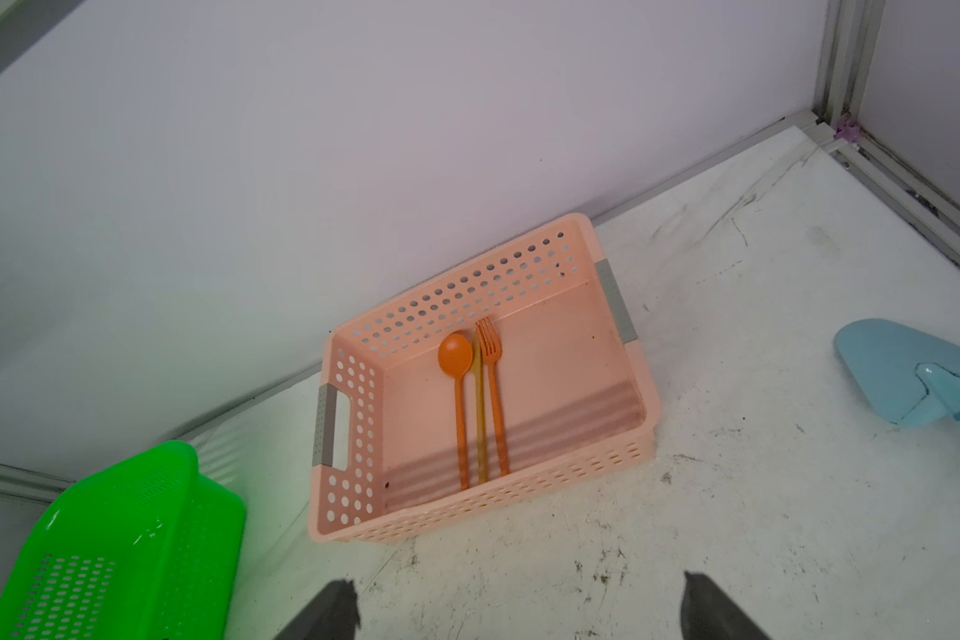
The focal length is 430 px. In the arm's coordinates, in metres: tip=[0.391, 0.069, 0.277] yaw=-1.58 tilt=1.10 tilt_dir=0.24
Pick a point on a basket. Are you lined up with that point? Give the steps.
Basket: pixel (576, 386)
Going straight down, the gripper lands at: (671, 631)
Gap right in the image ≈ -0.048 m
Gap up in the image ≈ 0.187 m
Image right, in the arm's axes = (cos(yaw), sin(yaw)) = (cos(-1.58), sin(-1.58)) = (-0.009, -1.000)
Image up, in the arm's axes = (-sin(yaw), cos(yaw)) = (1.000, -0.009)
Move = gap right · image right + gap up · image up = -0.048 · (-0.009, -1.000) + 0.187 · (1.000, -0.009) = (0.187, 0.046) m
New position = tip + move = (0.391, 0.069) + (0.187, 0.046) = (0.578, 0.115) m
Distance to move = √(0.187² + 0.046²) = 0.193 m
Lined up (within 0.02 m)? 0.193 ≥ 0.02, so no
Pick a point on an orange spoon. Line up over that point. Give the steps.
Orange spoon: pixel (454, 349)
Going straight down, the gripper lands at: (671, 631)
Gap right in the image ≈ -0.170 m
Gap up in the image ≈ 0.243 m
Image right, in the arm's axes = (cos(yaw), sin(yaw)) = (cos(-1.58), sin(-1.58)) = (-0.009, -1.000)
Image up, in the arm's axes = (-sin(yaw), cos(yaw)) = (1.000, -0.009)
Move = gap right · image right + gap up · image up = -0.170 · (-0.009, -1.000) + 0.243 · (1.000, -0.009) = (0.245, 0.168) m
New position = tip + move = (0.391, 0.069) + (0.245, 0.168) = (0.636, 0.237) m
Distance to move = √(0.245² + 0.168²) = 0.297 m
Lined up to begin with (within 0.02 m)? 0.297 ≥ 0.02, so no
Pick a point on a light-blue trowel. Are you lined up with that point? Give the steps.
Light-blue trowel: pixel (921, 378)
Going straight down, the gripper lands at: (671, 631)
Gap right in the image ≈ 0.186 m
Gap up in the image ≈ 0.128 m
Image right, in the arm's axes = (cos(yaw), sin(yaw)) = (cos(-1.58), sin(-1.58)) = (-0.009, -1.000)
Image up, in the arm's axes = (-sin(yaw), cos(yaw)) = (1.000, -0.009)
Move = gap right · image right + gap up · image up = 0.186 · (-0.009, -1.000) + 0.128 · (1.000, -0.009) = (0.126, -0.187) m
New position = tip + move = (0.391, 0.069) + (0.126, -0.187) = (0.517, -0.118) m
Distance to move = √(0.126² + (-0.187)²) = 0.225 m
Lined up (within 0.02 m)? 0.225 ≥ 0.02, so no
